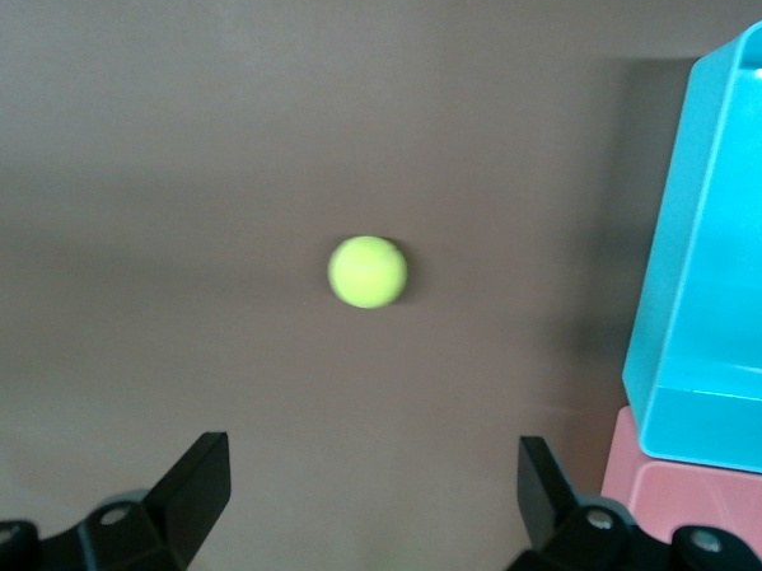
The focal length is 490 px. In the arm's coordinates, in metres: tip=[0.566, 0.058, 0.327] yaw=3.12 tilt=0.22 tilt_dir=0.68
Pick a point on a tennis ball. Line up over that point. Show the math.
Tennis ball: at (365, 266)
Going straight down, the gripper lands at: (452, 243)
Gap right in the image: about -0.074 m
Gap up in the image: about -0.012 m
Image right, in the arm's axes = (cos(yaw), sin(yaw)) = (cos(3.12), sin(3.12)) = (-1.000, 0.022)
Image up, in the arm's axes = (-sin(yaw), cos(yaw)) = (-0.022, -1.000)
Move = gap right * image right + gap up * image up = -0.074 * (-1.000, 0.022) + (-0.012) * (-0.022, -1.000) = (0.074, 0.010) m
Target = tip + move = (0.566, 0.058) + (0.074, 0.010) = (0.640, 0.068) m
Length of the move = sqrt(0.074^2 + 0.010^2) = 0.075 m
Lined up before the move (within 0.02 m)? 0.075 >= 0.02, so no
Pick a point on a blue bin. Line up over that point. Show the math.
Blue bin: at (719, 364)
Going straight down, the gripper lands at: (452, 243)
Gap right in the image: about 0.258 m
Gap up in the image: about -0.114 m
Image right, in the arm's axes = (cos(yaw), sin(yaw)) = (cos(3.12), sin(3.12)) = (-1.000, 0.022)
Image up, in the arm's axes = (-sin(yaw), cos(yaw)) = (-0.022, -1.000)
Move = gap right * image right + gap up * image up = 0.258 * (-1.000, 0.022) + (-0.114) * (-0.022, -1.000) = (-0.255, 0.120) m
Target = tip + move = (0.566, 0.058) + (-0.255, 0.120) = (0.311, 0.178) m
Length of the move = sqrt((-0.255)^2 + 0.120^2) = 0.282 m
Lined up before the move (within 0.02 m)? 0.282 >= 0.02, so no
